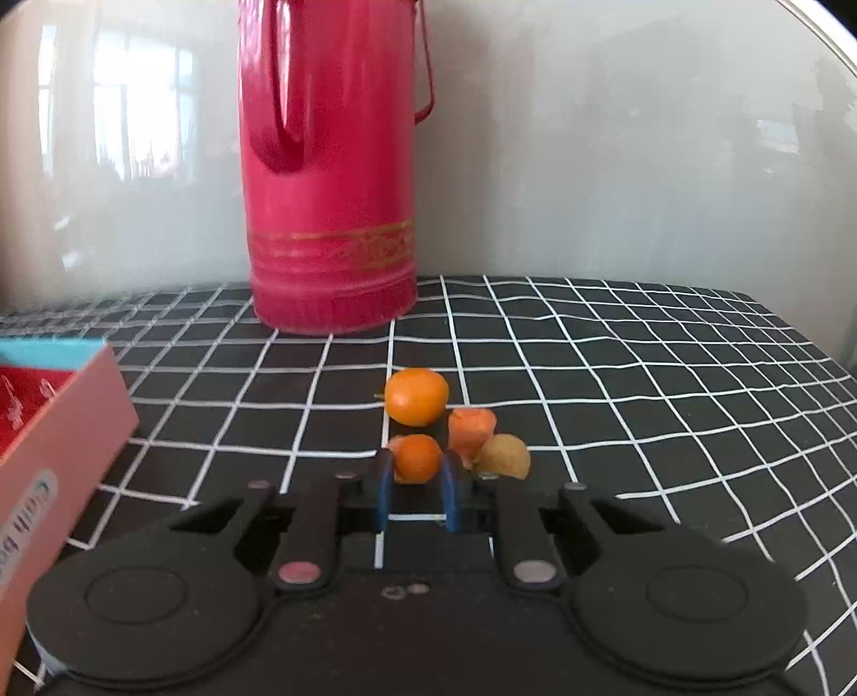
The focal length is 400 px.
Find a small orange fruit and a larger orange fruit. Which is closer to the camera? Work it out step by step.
Small orange fruit: at (417, 454), depth ~ 14.3 cm
Larger orange fruit: at (417, 396), depth ~ 19.7 cm
Comparison: 14.3 < 19.7
Closer: small orange fruit
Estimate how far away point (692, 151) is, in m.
0.36
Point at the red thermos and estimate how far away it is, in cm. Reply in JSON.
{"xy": [328, 172], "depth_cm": 24.1}
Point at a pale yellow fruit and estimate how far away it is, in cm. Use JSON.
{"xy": [504, 454], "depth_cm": 15.9}
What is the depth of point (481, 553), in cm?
14.1
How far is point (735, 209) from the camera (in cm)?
39.0
